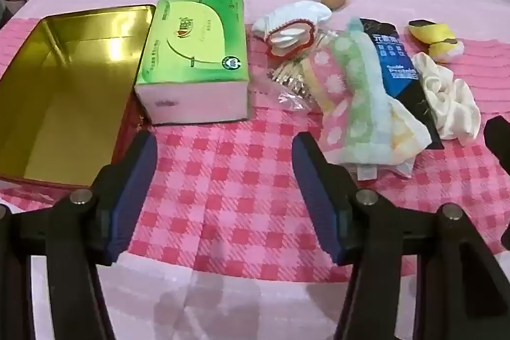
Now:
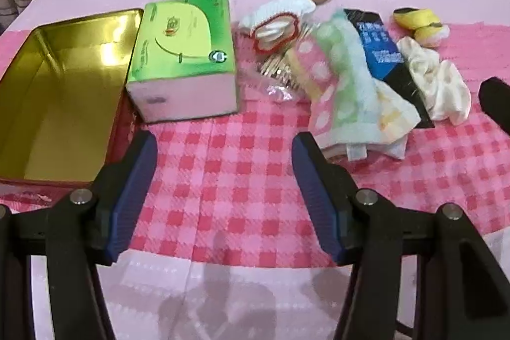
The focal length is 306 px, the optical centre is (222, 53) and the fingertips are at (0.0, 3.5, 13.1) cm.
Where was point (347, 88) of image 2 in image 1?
[362, 106]
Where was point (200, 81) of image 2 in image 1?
[212, 87]
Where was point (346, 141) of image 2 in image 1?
[357, 160]
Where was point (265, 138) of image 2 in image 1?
[274, 148]
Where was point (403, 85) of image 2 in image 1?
[416, 104]
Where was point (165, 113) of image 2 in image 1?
[173, 116]
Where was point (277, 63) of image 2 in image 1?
[289, 71]
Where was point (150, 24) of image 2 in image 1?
[162, 23]
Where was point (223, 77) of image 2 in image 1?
[236, 85]
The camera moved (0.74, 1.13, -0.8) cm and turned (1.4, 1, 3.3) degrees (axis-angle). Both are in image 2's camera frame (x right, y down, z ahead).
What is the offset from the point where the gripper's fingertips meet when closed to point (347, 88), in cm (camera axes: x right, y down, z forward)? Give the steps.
Match in image 1: (362, 106)
Lens distortion: too large to triangulate
Depth ≈ 21.1 cm
Right of the camera ≈ 9.2 cm
Down from the camera ≈ 2.6 cm
Offset = (right, down, depth) - fingertips = (9.2, 2.6, 21.1) - (0.0, 3.5, 13.1) = (9.2, -0.9, 8.0) cm
Between the fingers? no
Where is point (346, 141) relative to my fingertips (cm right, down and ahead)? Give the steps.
Match in image 1: (357, 160)
Lens distortion: too large to triangulate
Depth ≈ 18.5 cm
Right of the camera ≈ 8.2 cm
Down from the camera ≈ 5.8 cm
Offset = (right, down, depth) - fingertips = (8.2, 5.8, 18.5) - (0.0, 3.5, 13.1) = (8.2, 2.3, 5.4) cm
Between the fingers? no
